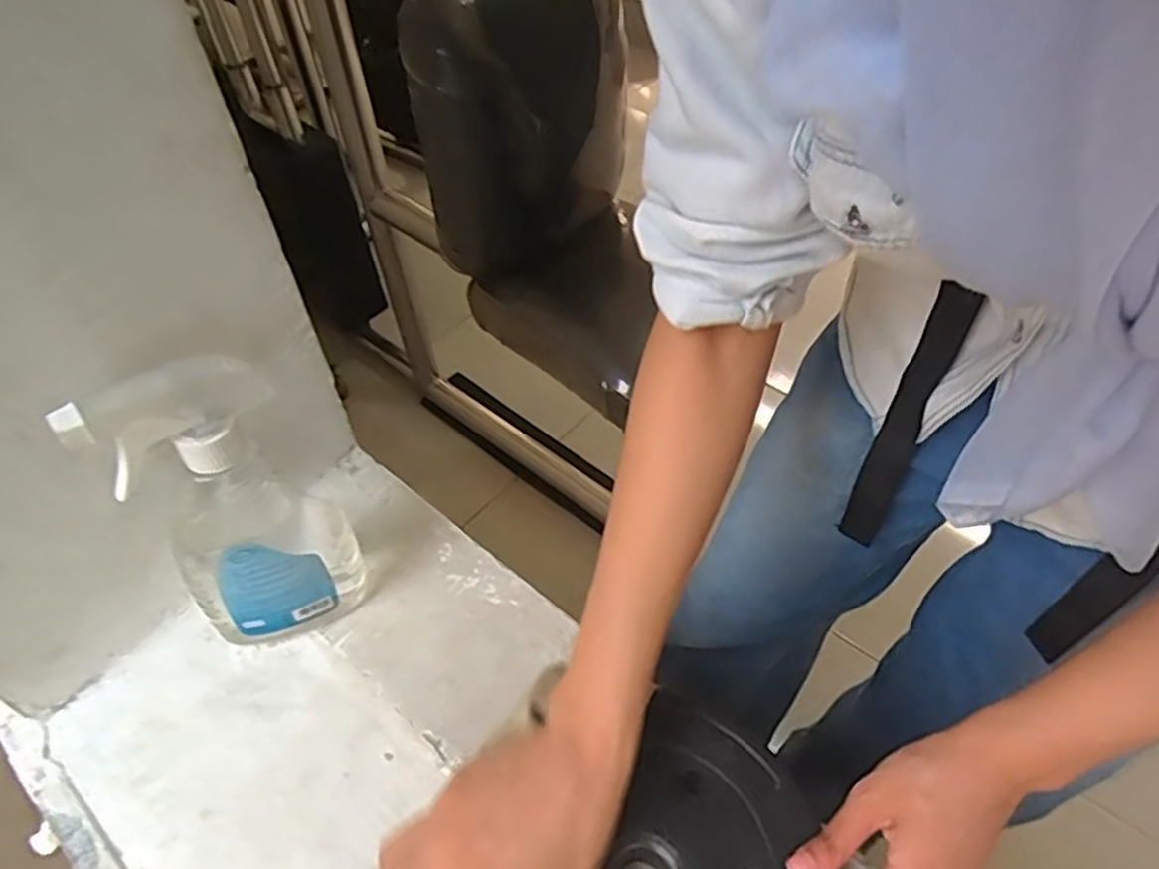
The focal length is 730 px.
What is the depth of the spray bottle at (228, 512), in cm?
41.7
